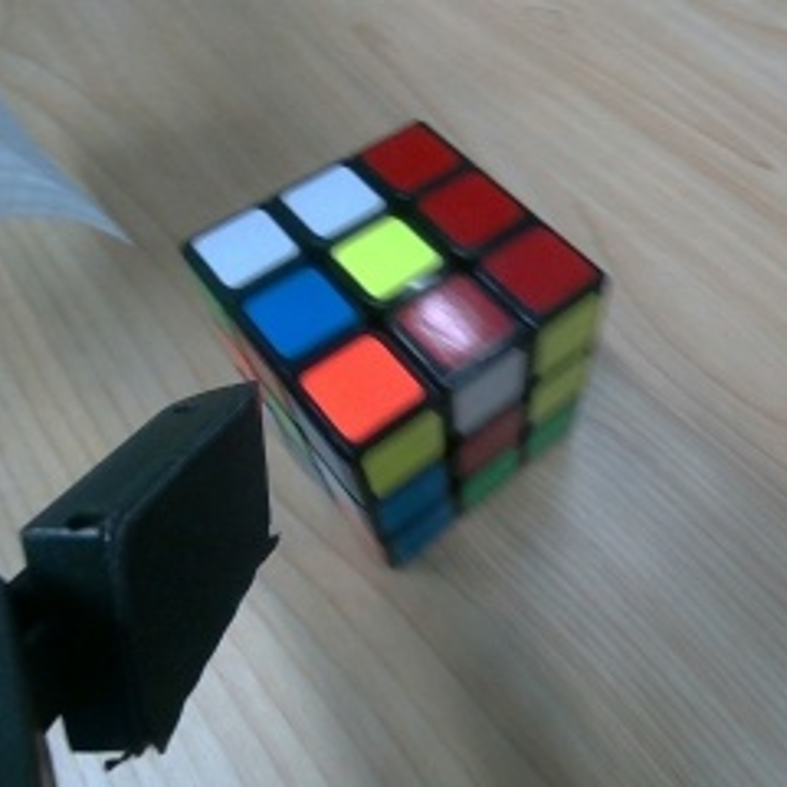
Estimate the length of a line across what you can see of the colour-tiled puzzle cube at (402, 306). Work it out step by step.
Real span ≈ 7.2 cm
Opposite edges: (303, 183), (526, 459)
Apparent span = √((526 - 303)² + (459 - 183)²) = 355 px
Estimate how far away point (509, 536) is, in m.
0.158
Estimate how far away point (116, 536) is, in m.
0.062
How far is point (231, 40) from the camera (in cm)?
25.5
